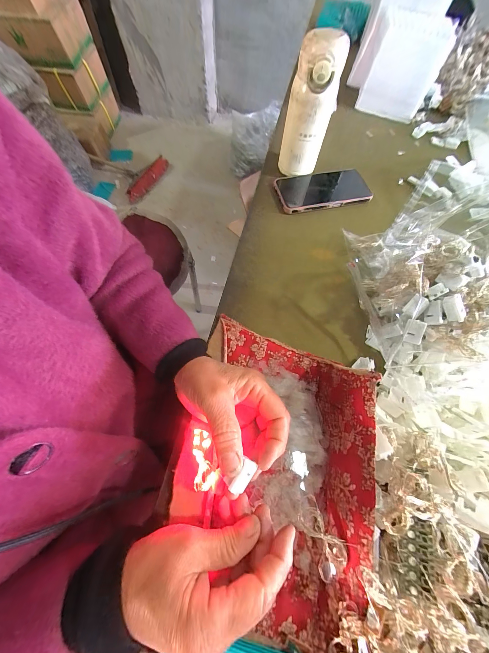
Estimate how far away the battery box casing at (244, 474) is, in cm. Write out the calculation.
Edge pixels: (252, 460), (234, 495)
Real span across the view ≈ 3.3 cm
Span in pixels = √((252 − 234)² + (495 − 460)²) = 39 px
Focal length ≈ 240 px
Distance from the camera = focal length × real span / span in pixels = 240 × 3.3 / 39 = 20.3 cm
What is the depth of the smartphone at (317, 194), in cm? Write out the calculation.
Edge pixels: (277, 196), (367, 184)
Real span across the view ≈ 16.3 cm
Span in pixels = √((367 − 277)² + (196 − 184)²) = 91 px
Distance from the camera = focal length × real span / span in pixels = 240 × 16.3 / 91 = 43.0 cm
